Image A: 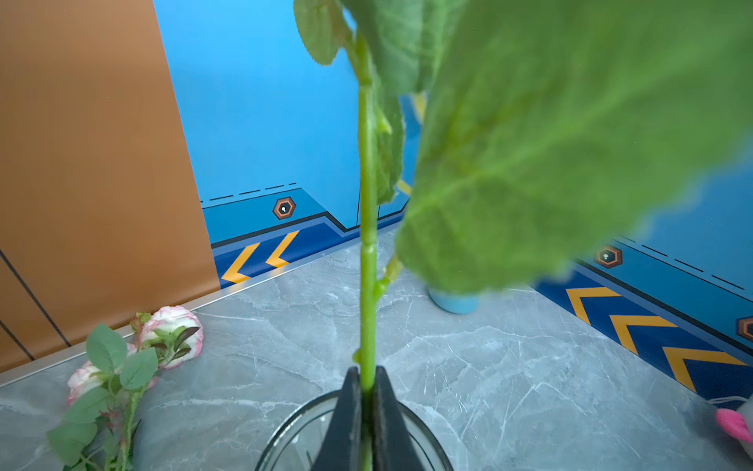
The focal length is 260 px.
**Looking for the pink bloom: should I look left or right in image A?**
Left.

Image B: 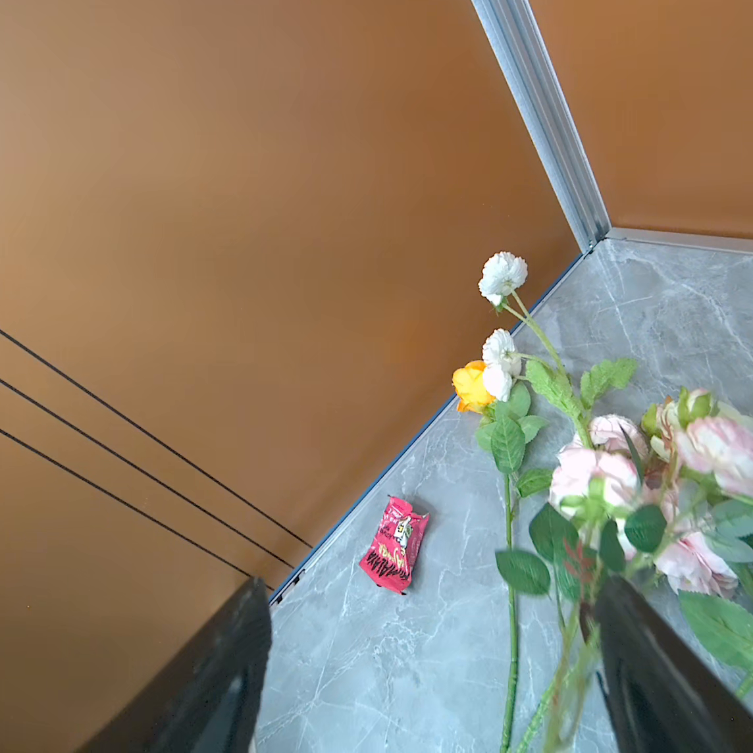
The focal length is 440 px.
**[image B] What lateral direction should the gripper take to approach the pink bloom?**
Right.

